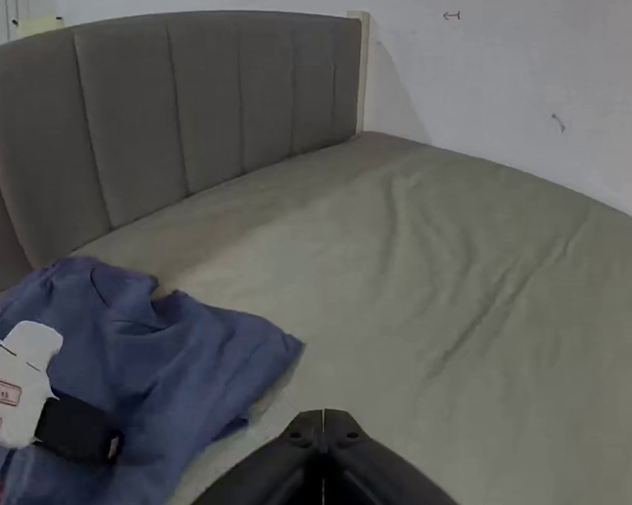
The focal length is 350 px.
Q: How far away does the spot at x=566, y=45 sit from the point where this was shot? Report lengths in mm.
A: 628 millimetres
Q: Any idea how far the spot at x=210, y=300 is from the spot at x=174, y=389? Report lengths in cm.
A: 13.1 centimetres
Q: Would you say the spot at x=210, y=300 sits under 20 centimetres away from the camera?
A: No
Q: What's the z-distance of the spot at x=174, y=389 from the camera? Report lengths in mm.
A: 298 millimetres
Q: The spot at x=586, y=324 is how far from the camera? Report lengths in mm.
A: 369 millimetres
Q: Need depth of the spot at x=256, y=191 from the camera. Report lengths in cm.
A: 67.2 centimetres
